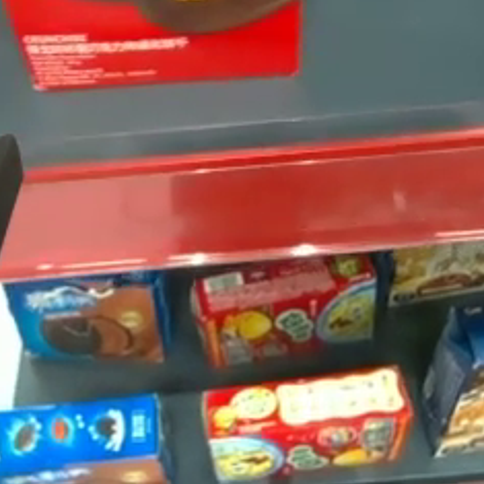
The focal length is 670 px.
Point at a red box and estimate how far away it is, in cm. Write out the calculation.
Position in the image: (326, 421)
Opposite edges: (209, 438), (411, 410)
Size in the image = √((411 − 209)² + (438 − 410)²) = 204 px
Real size ≈ 12.7 cm
Distance from the camera = focal length × real size ÷ size in the image = 670 × 12.7 ÷ 204 = 41.7 cm
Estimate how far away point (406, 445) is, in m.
0.465
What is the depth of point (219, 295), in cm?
47.6
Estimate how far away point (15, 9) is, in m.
0.183
